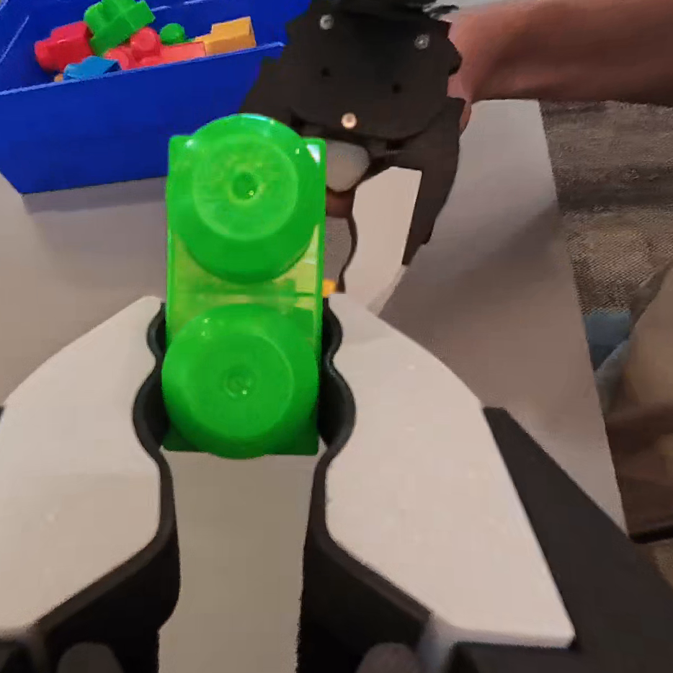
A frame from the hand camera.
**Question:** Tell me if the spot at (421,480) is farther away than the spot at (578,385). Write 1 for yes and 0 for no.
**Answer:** 0

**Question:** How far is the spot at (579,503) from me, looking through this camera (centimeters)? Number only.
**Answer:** 8.2

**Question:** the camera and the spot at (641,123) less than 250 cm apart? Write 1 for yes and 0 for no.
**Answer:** 1

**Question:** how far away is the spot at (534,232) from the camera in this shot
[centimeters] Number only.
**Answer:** 39.4

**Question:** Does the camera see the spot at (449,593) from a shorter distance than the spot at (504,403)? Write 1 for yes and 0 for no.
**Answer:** 1

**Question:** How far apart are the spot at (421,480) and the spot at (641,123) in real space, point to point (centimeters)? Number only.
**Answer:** 167.7

